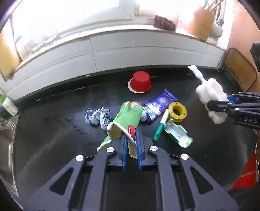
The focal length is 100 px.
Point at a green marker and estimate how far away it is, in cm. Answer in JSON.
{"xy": [160, 128], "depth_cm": 22.7}
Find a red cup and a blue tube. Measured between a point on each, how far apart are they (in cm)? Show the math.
Red cup: pixel (141, 82), depth ≈ 28.0 cm
Blue tube: pixel (160, 103), depth ≈ 27.0 cm
Offset across the image ≈ 8.2 cm
Depth offset = 28.0 − 27.0 = 1.0 cm
Total distance = √(offset across the image² + depth offset²) = √(8.2² + 1.0²) = 8.3 cm
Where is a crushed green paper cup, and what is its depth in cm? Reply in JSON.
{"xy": [125, 120], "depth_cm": 12.8}
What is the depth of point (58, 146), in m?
0.200
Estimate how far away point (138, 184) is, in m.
0.163
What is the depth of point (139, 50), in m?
0.275
